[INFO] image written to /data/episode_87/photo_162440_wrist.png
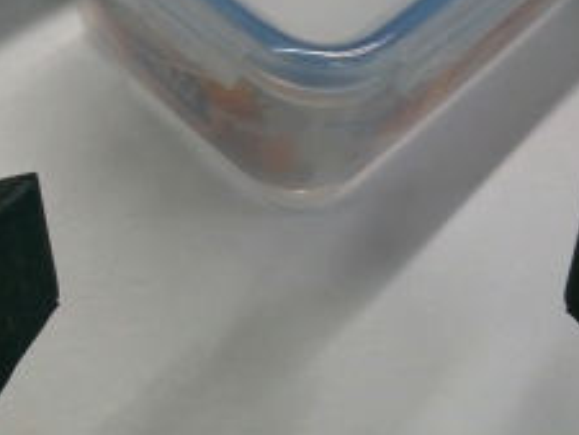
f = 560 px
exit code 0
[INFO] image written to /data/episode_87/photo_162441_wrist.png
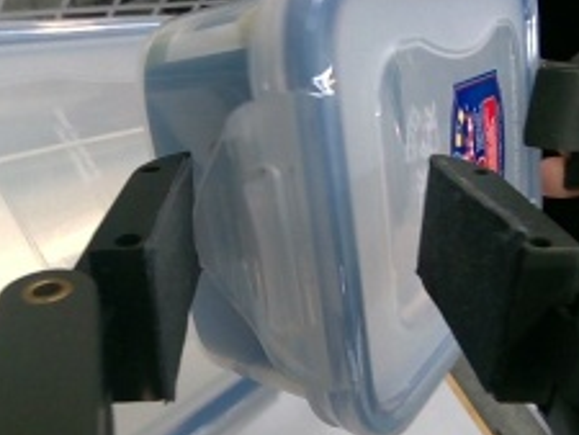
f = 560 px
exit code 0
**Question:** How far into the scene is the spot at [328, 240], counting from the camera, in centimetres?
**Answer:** 11.3

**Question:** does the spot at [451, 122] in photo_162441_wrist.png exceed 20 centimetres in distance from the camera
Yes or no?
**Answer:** No.

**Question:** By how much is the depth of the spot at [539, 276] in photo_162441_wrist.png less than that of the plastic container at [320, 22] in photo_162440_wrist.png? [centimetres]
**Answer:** 3.2

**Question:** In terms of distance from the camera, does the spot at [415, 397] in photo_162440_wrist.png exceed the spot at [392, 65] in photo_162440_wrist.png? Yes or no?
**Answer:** Yes.

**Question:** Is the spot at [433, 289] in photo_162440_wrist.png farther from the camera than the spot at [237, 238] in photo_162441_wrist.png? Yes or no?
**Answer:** Yes.

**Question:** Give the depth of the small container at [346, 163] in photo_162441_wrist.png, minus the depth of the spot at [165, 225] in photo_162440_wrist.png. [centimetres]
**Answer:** -5.4

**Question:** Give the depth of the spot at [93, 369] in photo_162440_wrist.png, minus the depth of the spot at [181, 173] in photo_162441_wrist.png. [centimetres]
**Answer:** 2.9

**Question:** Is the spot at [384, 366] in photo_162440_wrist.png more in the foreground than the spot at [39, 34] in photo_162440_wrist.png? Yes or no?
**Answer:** Yes.

